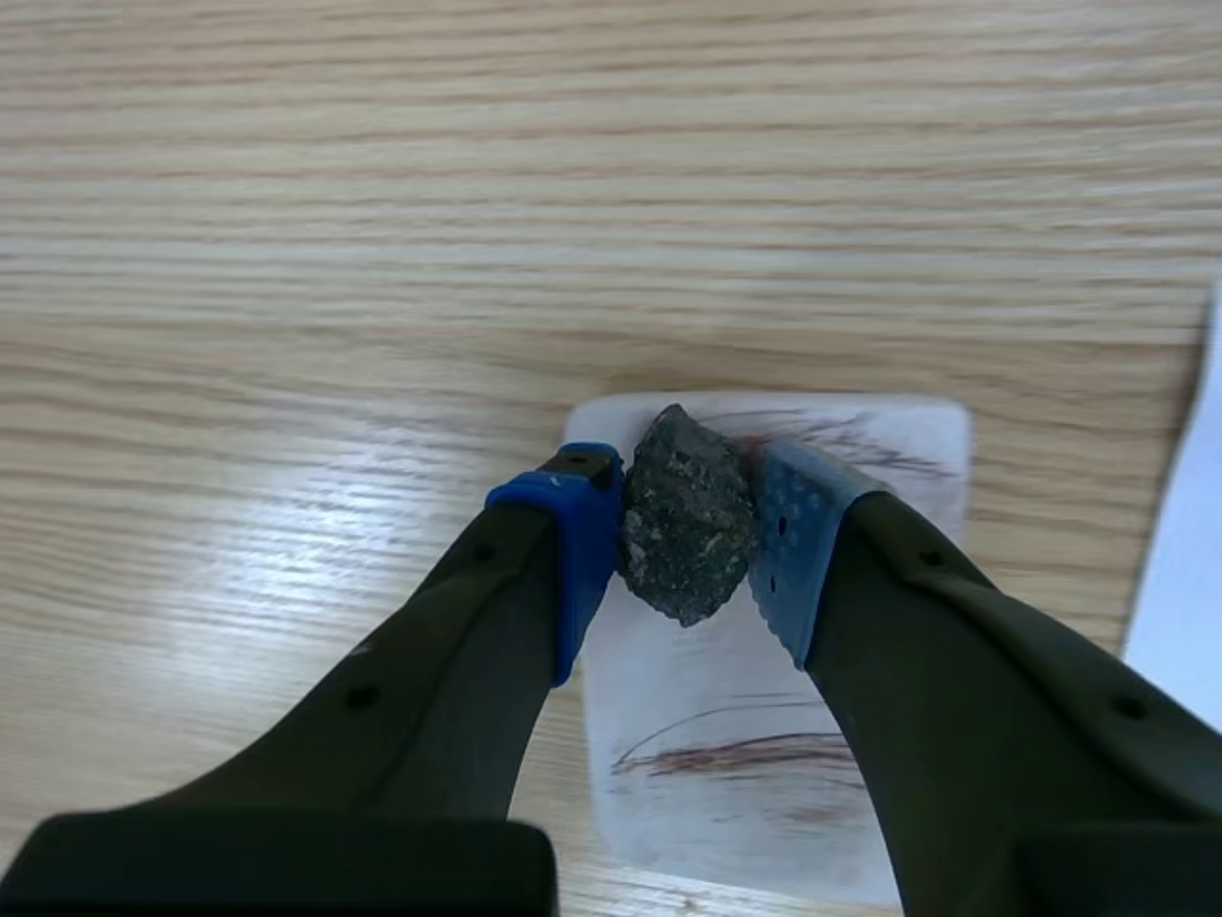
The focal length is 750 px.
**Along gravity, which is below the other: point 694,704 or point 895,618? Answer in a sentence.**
It's point 694,704.

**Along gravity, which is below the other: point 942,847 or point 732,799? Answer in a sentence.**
Point 732,799 is lower.

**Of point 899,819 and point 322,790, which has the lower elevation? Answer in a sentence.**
It's point 899,819.

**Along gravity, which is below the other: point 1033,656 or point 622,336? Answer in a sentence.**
Point 622,336 is lower.

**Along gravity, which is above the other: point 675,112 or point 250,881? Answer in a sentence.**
It's point 250,881.

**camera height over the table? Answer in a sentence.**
The camera is at 128mm.

